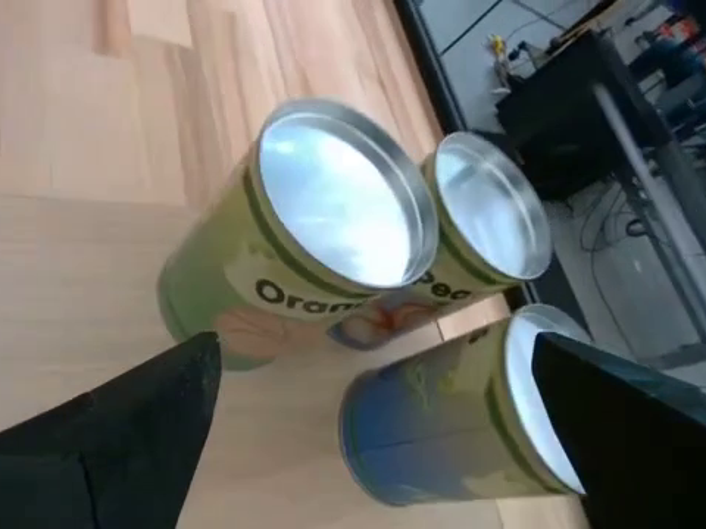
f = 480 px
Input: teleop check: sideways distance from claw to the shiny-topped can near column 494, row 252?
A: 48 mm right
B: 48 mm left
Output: A
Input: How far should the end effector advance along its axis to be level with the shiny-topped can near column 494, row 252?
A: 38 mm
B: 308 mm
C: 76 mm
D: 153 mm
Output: C
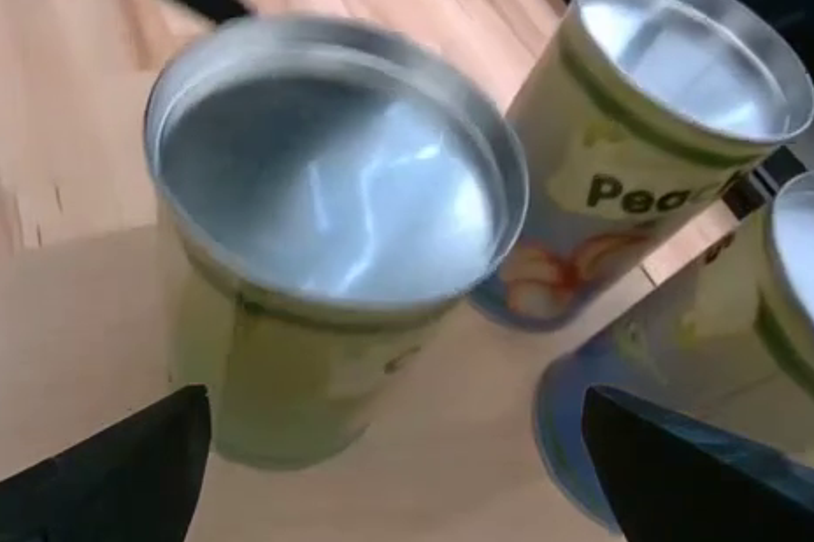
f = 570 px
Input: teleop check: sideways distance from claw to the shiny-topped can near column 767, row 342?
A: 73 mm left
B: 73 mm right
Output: B
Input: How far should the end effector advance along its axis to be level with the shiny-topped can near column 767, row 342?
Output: 8 mm.
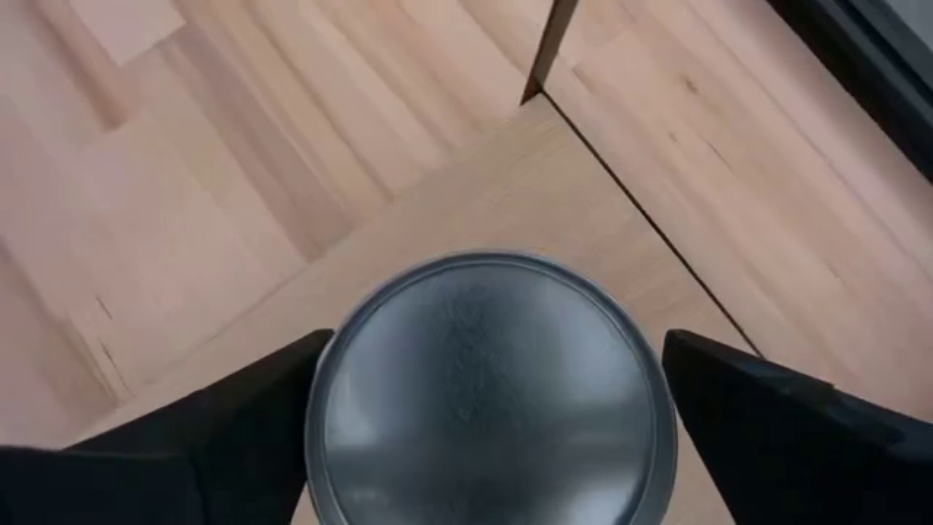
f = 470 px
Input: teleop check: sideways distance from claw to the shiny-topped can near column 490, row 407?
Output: 6 mm left.
